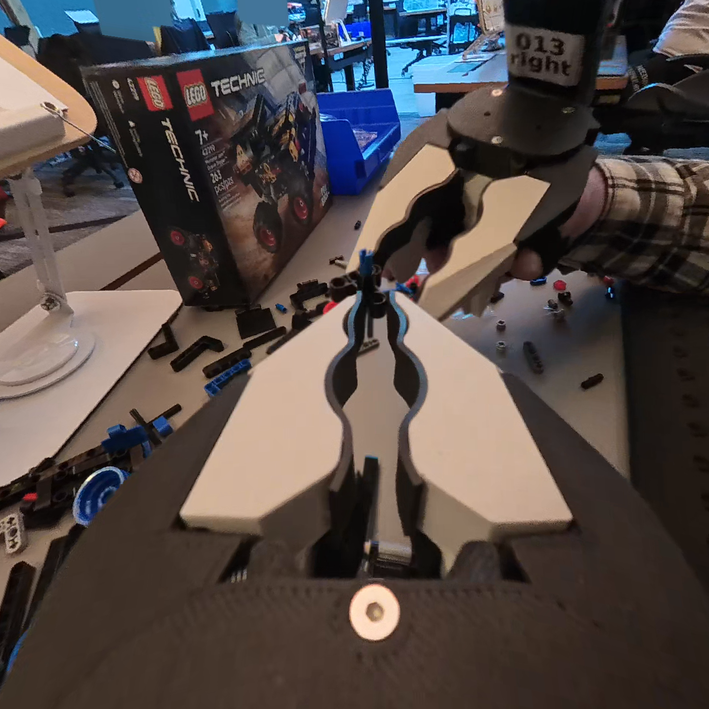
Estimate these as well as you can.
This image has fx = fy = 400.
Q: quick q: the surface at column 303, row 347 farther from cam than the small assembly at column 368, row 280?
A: no
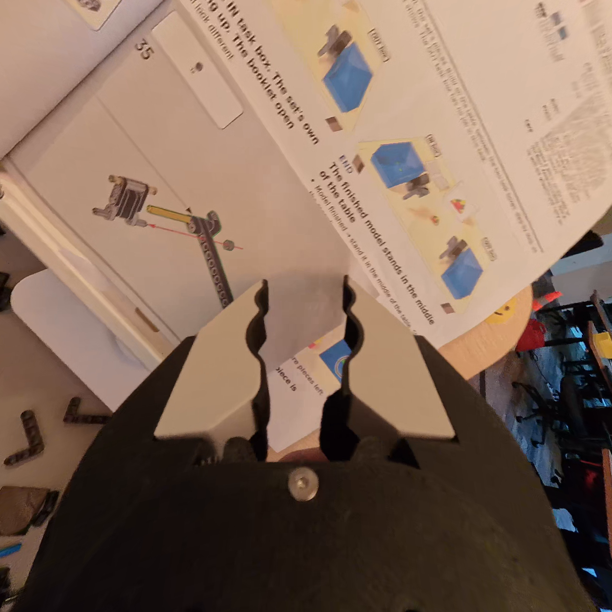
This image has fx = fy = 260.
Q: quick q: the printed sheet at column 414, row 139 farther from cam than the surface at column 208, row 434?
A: yes
